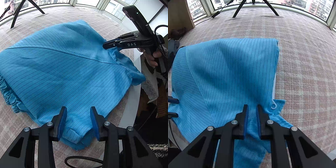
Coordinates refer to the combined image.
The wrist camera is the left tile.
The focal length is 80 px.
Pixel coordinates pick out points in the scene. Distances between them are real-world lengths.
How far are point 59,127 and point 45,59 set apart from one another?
0.413ft

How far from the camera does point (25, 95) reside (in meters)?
0.104

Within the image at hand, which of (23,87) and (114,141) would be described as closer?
(114,141)

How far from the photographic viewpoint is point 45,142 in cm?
4.6

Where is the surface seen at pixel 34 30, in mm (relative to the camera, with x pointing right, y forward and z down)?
(-230, 259, -262)

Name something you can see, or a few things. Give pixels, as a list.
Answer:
- blue pinstriped garment (59, 67)

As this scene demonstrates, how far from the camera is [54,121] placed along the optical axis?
79 millimetres

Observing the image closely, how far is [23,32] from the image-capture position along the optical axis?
0.237m

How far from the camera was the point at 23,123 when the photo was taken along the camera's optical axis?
13.6 cm

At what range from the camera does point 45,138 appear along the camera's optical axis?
0.051m

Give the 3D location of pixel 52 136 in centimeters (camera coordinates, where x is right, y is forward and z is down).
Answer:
(-2.8, 5.8, 4.9)

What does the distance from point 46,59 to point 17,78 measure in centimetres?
6.7

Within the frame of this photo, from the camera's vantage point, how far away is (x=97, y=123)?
0.080m

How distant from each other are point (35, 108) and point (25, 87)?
3.9 centimetres

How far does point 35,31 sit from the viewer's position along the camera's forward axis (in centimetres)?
25.7

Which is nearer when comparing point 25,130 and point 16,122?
point 25,130

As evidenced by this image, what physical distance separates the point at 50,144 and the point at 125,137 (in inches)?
2.82

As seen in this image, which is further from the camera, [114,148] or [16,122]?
[16,122]
